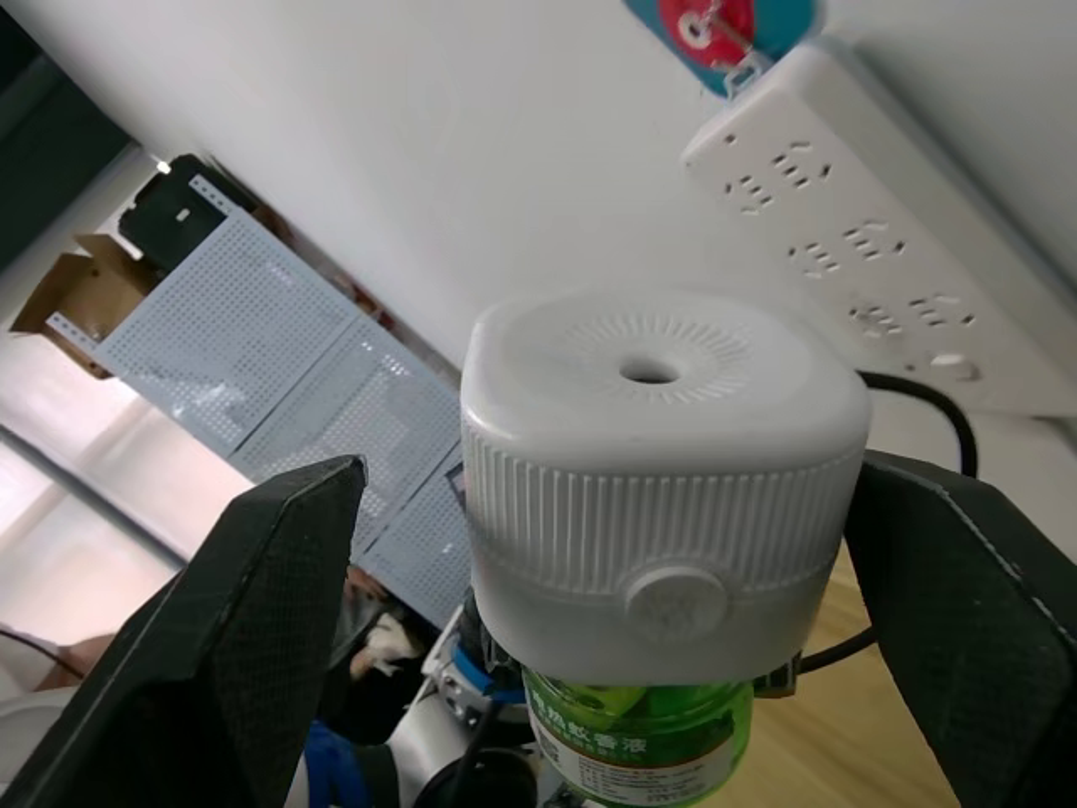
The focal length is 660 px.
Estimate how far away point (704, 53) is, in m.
0.262
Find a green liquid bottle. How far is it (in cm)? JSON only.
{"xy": [633, 748], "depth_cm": 9.8}
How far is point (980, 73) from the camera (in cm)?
20.7
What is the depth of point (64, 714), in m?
0.056
